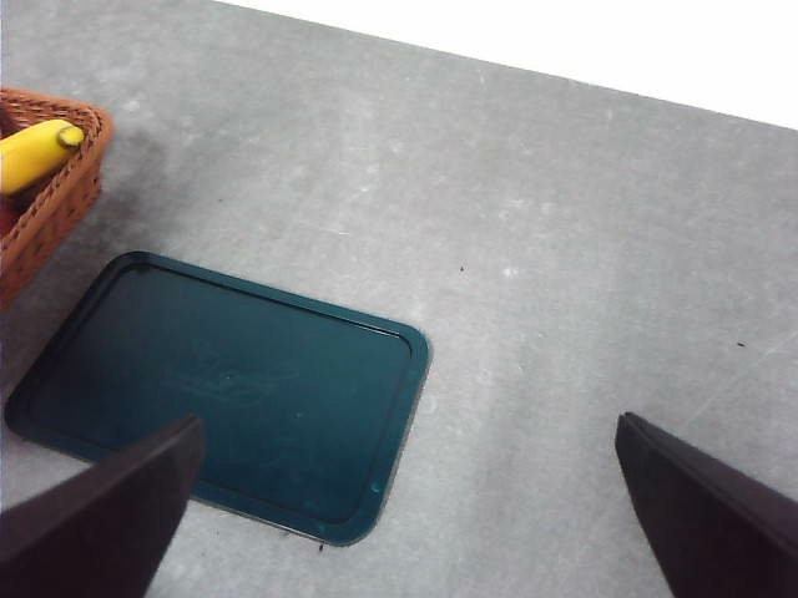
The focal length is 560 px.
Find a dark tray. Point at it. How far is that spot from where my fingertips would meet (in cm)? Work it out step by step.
Where the fingertips would meet: pixel (413, 432), depth ~ 12.3 cm
Dark tray: pixel (223, 391), depth ~ 40.3 cm
Ahead = object depth - fingertip depth = 40.3 - 12.3 = 28.0 cm
Right of the fingertips ~ -13.3 cm
Down from the fingertips ~ 3.8 cm
Distance = sqrt(ahead**2 + right**2 + down**2) = sqrt(28.0**2 + (-13.3)**2 + 3.8**2) = 31.2 cm
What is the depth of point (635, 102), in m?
0.610
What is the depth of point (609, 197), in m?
0.530
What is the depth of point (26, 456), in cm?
37.5
